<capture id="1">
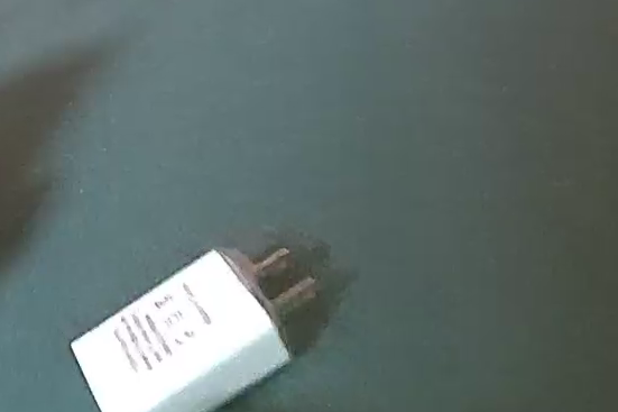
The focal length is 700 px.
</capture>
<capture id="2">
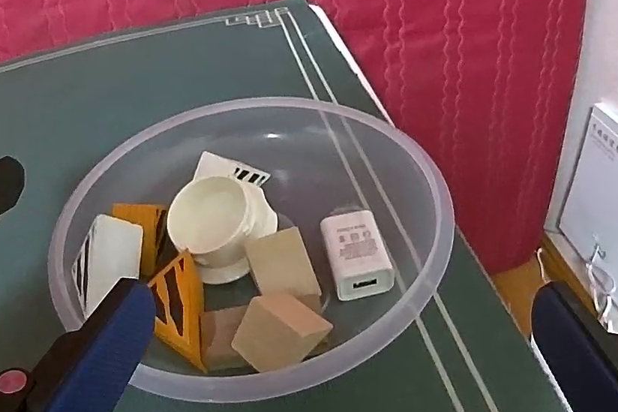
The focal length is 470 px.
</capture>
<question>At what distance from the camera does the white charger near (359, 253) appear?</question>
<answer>230 mm.</answer>
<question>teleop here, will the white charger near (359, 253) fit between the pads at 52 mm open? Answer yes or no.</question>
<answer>Yes.</answer>
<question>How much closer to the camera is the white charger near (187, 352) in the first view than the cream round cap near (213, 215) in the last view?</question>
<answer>88 mm.</answer>
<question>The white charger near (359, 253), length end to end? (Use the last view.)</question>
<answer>47 mm.</answer>
